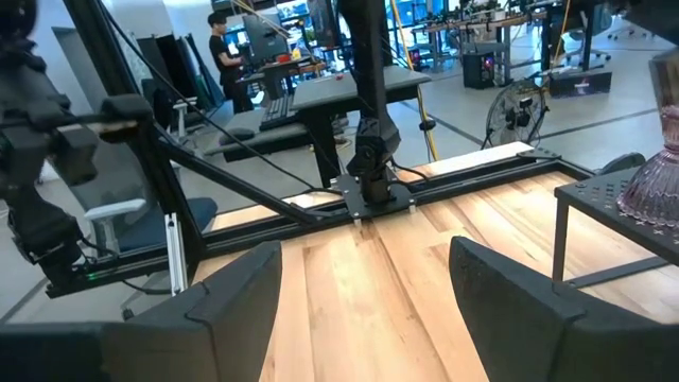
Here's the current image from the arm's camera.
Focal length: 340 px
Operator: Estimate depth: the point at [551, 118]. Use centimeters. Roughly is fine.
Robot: 327
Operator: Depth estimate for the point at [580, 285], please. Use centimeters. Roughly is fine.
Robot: 42
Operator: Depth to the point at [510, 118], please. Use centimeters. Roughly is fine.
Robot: 262
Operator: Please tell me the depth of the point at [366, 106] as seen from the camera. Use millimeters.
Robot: 581
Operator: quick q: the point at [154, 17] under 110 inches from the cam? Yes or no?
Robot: no
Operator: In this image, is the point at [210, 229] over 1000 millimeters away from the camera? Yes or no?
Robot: no
